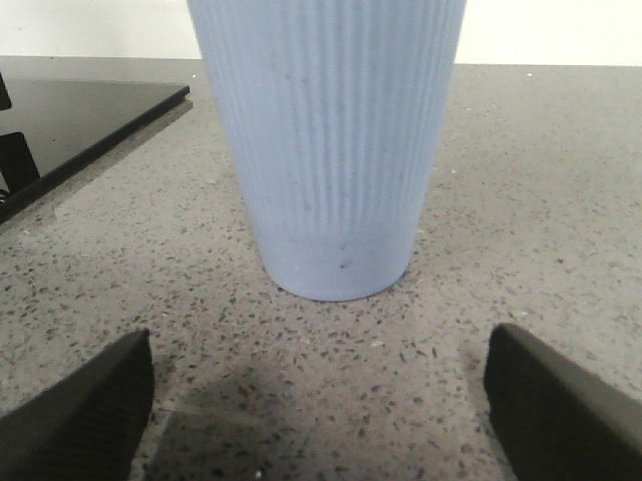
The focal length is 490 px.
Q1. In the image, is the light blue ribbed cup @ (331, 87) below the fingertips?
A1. No.

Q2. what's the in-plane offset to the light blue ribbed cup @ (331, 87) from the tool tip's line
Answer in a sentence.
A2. In the plane normal to the approach direction, the tool must move to align with the light blue ribbed cup @ (331, 87) by 1 millimeter to the right and 62 millimeters up.

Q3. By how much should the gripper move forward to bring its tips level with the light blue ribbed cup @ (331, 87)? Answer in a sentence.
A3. The forward offset of the light blue ribbed cup @ (331, 87) from the gripper's fingertips along the gripper's pointing direction is 19 millimeters.

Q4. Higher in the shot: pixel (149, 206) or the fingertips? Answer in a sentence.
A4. In the shot, pixel (149, 206) appears higher than the fingertips.

